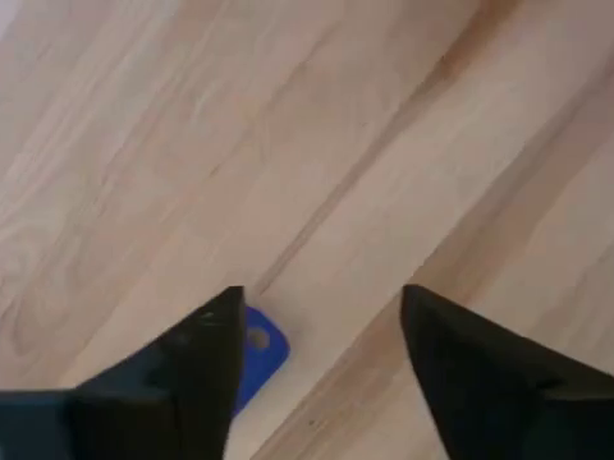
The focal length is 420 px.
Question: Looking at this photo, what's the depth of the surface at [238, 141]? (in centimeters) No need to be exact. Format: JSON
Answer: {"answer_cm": 18}

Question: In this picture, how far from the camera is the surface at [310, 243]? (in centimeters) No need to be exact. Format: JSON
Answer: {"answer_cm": 18}

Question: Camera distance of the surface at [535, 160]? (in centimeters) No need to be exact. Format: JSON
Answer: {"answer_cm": 16}

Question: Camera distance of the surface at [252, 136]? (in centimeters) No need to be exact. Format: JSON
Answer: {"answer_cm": 18}

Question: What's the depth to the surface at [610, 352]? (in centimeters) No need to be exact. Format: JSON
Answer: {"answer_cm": 16}

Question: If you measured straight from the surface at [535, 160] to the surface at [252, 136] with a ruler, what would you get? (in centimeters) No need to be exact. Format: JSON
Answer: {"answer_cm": 11}

